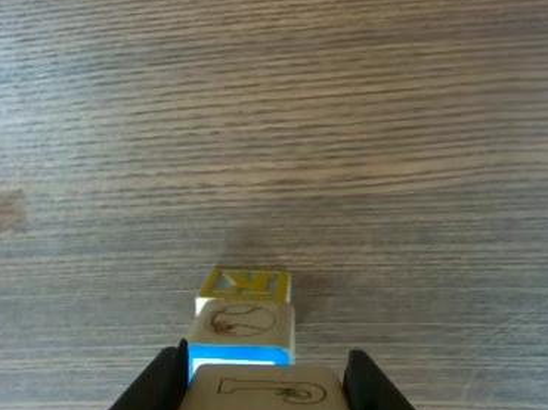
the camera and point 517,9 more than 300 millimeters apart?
No
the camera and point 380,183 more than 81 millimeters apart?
Yes
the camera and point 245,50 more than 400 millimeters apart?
No
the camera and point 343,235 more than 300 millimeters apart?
No
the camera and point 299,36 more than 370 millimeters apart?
No
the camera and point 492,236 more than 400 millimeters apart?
No
